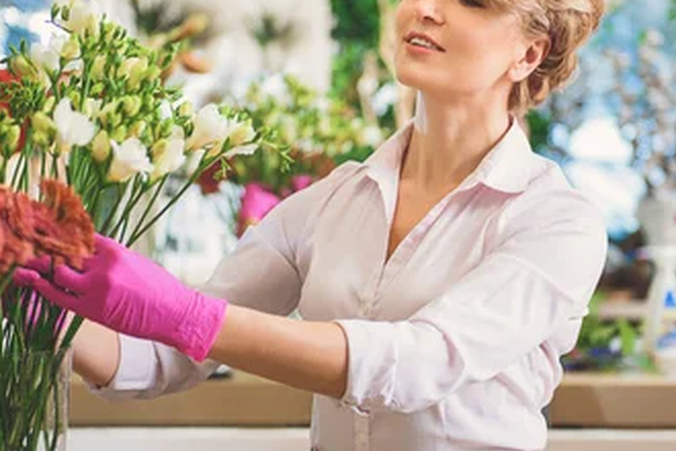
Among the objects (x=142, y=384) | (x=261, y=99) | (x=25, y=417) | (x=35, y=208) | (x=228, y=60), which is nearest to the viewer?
(x=35, y=208)

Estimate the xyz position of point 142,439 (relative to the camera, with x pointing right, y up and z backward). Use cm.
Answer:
(-34, -37, -287)

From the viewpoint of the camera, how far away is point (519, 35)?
195cm

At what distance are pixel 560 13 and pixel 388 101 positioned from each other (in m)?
4.33

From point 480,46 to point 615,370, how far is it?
192cm

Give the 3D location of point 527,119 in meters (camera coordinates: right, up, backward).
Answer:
(0.67, 0.38, -5.85)

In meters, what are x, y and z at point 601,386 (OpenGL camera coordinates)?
(0.56, -0.34, -3.49)

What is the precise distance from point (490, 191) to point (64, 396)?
2.26ft

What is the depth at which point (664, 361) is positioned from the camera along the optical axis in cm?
371

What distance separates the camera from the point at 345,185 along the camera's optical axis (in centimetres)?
205

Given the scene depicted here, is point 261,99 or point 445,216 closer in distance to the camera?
point 445,216

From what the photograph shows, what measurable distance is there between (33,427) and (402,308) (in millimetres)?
608

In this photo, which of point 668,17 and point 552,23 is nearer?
point 552,23

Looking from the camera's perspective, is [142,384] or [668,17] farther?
[668,17]

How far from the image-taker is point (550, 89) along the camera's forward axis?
2.10 m

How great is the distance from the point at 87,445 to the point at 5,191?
5.95 feet

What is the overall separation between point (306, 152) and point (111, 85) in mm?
2498

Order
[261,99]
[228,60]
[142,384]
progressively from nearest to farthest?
[142,384] < [261,99] < [228,60]

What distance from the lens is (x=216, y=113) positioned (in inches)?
57.3

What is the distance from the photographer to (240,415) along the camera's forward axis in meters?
3.48

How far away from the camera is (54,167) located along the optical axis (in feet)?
4.30

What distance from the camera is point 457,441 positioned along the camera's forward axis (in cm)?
188

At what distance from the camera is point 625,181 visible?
6.93m
